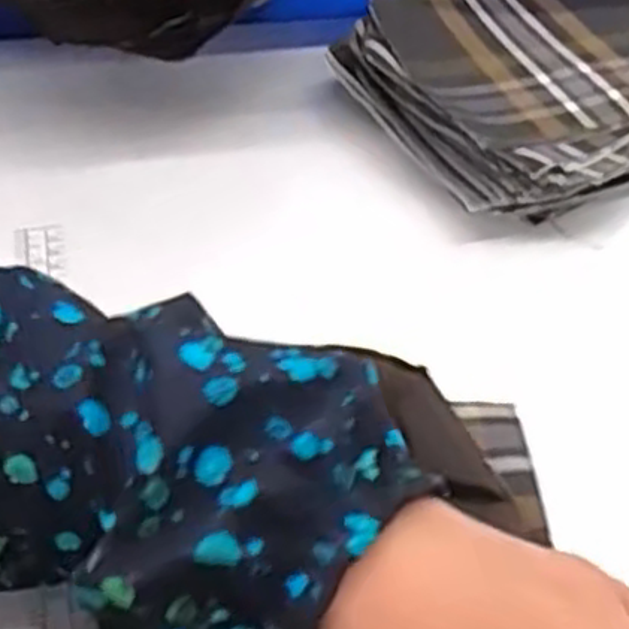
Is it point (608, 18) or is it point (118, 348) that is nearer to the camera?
point (118, 348)

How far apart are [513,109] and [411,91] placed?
0.055m

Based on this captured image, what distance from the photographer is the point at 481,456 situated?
38.6 cm

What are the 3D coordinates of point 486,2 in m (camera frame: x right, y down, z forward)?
(0.105, -0.188, 0.592)

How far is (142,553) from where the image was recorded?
0.243 meters

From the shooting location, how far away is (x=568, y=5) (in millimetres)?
608

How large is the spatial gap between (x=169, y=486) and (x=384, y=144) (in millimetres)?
333

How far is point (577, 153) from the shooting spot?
1.613 feet

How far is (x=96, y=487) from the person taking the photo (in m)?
0.285

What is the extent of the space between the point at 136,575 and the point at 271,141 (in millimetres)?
343

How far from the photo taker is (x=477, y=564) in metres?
0.261

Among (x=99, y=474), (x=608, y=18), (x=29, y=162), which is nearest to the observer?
(x=99, y=474)

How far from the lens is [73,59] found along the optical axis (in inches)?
23.05

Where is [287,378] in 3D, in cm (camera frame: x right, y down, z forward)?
(-0.7, 1.9, 27.4)

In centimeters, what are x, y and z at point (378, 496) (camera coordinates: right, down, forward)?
(1.7, 4.9, 25.5)

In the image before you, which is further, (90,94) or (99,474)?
(90,94)

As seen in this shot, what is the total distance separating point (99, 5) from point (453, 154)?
189 millimetres

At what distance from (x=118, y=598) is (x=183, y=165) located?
321mm

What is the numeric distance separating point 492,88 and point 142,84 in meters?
0.202

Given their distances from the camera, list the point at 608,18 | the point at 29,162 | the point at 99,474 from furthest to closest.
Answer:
the point at 608,18
the point at 29,162
the point at 99,474

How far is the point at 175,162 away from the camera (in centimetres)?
53.0

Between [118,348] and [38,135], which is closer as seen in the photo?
[118,348]

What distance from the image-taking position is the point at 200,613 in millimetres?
250
